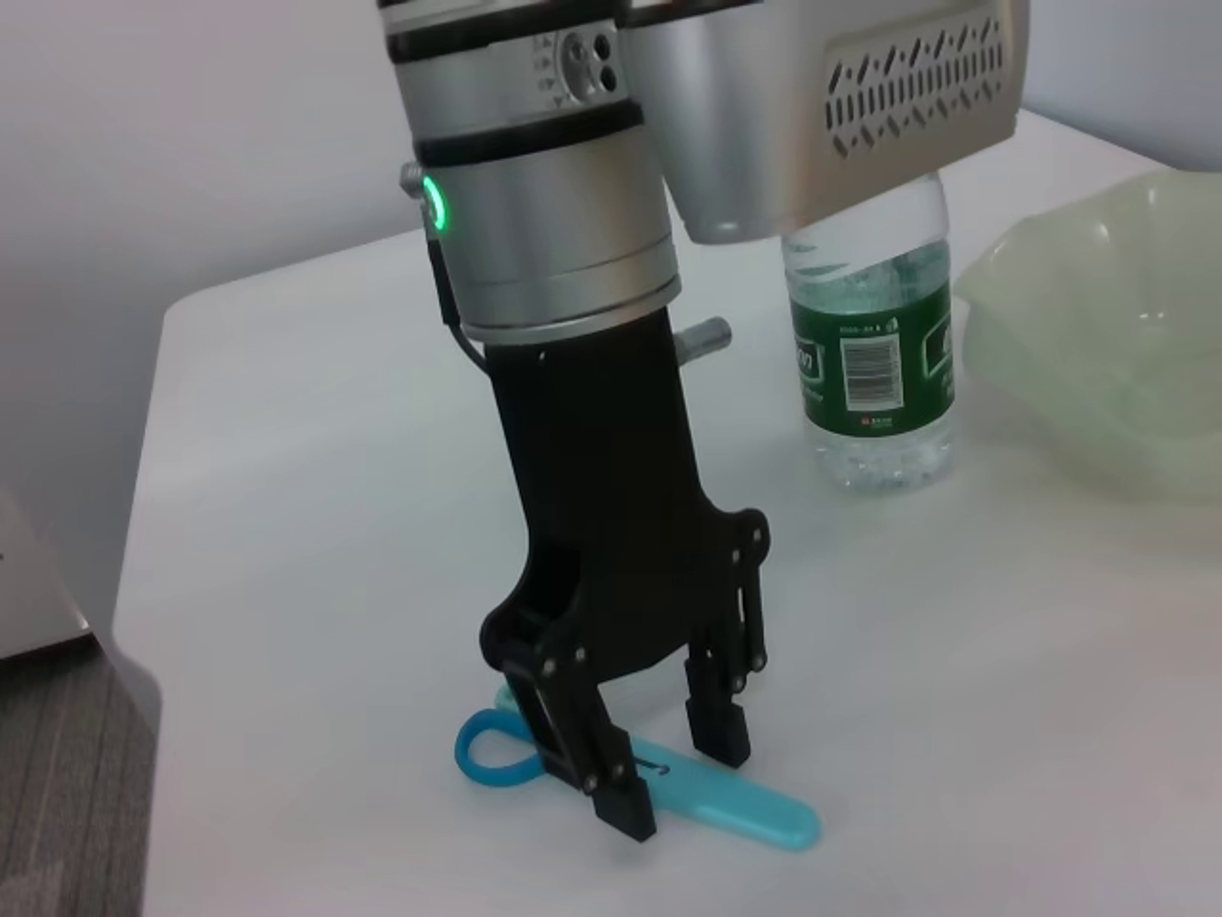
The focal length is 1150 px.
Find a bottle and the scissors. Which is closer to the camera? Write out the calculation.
Bottle: pixel (867, 272), depth ~ 40.8 cm
Scissors: pixel (694, 791), depth ~ 34.6 cm
Compare the depths: 34.6 < 40.8
Answer: scissors
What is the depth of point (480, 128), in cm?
25.0
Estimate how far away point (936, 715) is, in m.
0.362
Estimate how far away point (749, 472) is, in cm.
49.3
